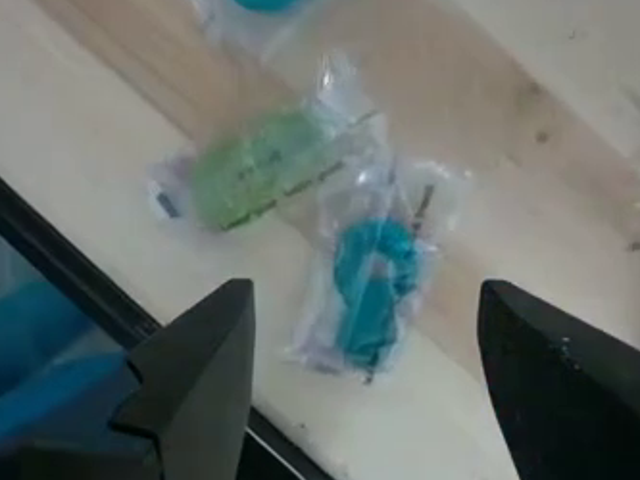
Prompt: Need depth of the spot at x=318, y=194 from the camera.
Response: roughly 17.4 cm

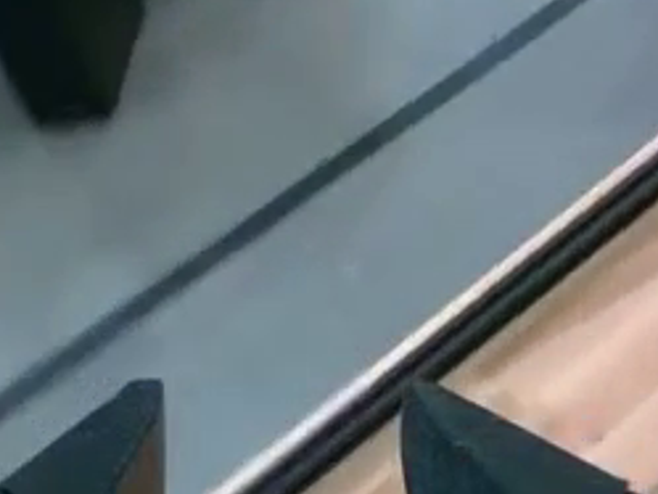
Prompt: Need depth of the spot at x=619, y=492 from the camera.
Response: roughly 7.9 cm

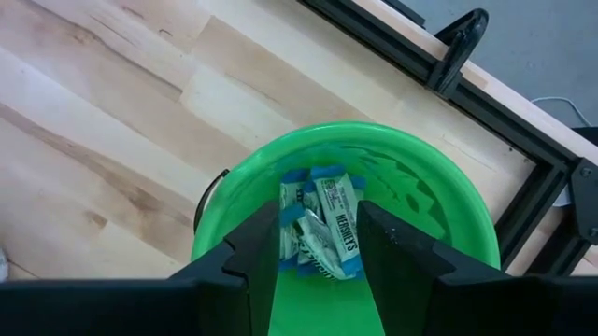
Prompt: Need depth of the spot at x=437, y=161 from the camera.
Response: roughly 15.9 cm

